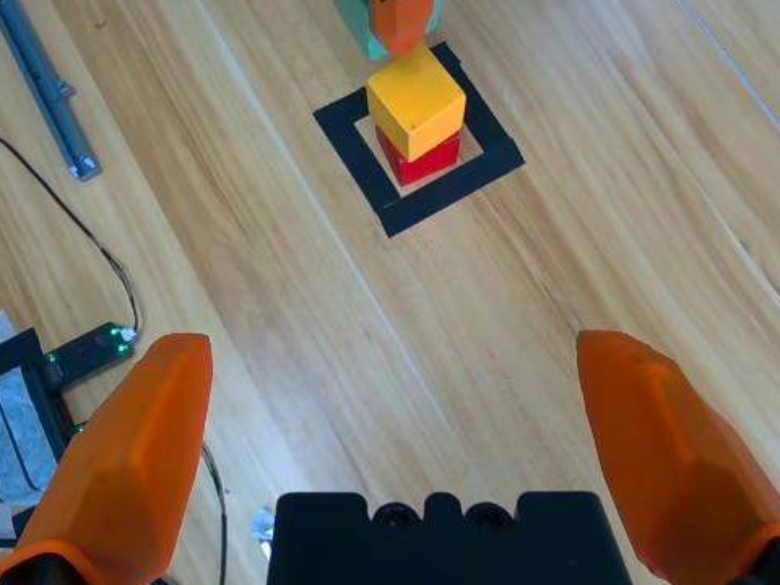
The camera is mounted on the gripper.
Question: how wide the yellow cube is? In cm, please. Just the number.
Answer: 5

